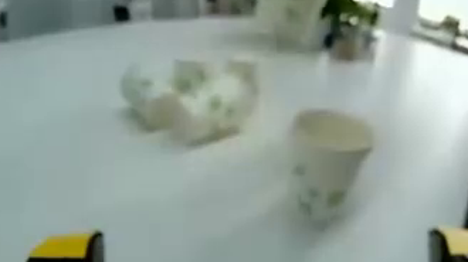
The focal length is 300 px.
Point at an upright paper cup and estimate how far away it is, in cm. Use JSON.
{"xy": [329, 166], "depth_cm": 22.5}
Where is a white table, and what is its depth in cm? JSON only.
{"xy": [58, 167], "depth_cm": 27.6}
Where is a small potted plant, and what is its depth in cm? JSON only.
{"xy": [349, 27], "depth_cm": 86.6}
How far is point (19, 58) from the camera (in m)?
0.60
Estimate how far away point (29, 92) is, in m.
0.43
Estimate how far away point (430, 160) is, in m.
0.38
